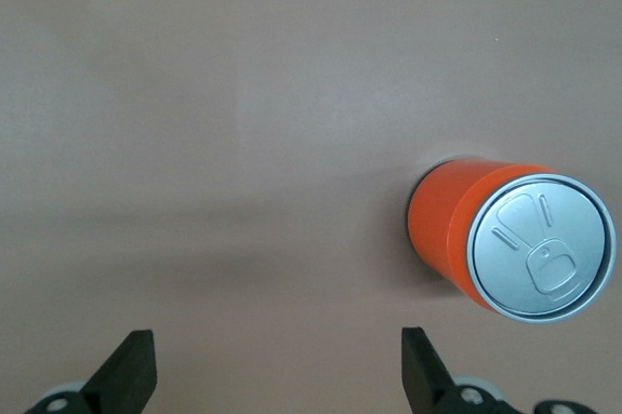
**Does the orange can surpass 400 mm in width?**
No

